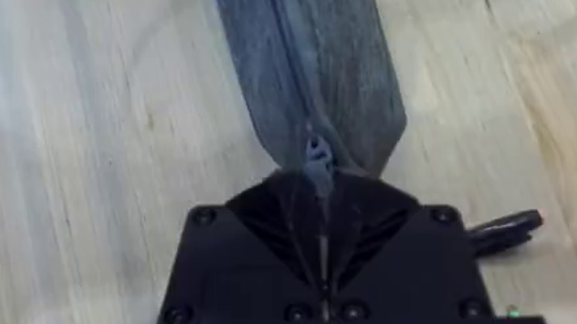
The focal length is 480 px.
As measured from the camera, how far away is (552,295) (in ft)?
0.832

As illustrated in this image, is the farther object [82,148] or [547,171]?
[82,148]

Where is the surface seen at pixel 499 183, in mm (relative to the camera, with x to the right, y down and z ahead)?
(117, 12, 262)

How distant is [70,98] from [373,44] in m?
0.189

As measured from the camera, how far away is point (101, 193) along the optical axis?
0.971ft

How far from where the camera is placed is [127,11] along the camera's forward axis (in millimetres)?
303

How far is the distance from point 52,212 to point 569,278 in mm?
296

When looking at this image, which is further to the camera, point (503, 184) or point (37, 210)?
point (37, 210)

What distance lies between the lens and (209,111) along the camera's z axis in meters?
0.290

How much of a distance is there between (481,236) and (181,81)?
19.3 cm

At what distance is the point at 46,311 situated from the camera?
11.61 inches

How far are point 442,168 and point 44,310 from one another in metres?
0.244

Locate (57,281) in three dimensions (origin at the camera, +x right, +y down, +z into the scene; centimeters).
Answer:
(-13.4, 6.9, 29.6)

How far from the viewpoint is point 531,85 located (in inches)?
10.37

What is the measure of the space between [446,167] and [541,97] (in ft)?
0.218

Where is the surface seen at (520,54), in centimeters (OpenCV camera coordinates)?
(13.2, -6.1, 26.5)

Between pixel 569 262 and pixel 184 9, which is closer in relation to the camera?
pixel 569 262

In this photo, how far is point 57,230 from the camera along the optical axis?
11.74 inches

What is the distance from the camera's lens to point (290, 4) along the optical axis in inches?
8.58

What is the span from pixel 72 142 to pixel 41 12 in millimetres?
86

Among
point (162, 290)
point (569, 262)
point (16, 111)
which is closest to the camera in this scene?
point (569, 262)

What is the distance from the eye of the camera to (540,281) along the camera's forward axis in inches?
10.04

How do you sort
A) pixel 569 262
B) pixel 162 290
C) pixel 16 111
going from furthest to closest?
pixel 16 111
pixel 162 290
pixel 569 262
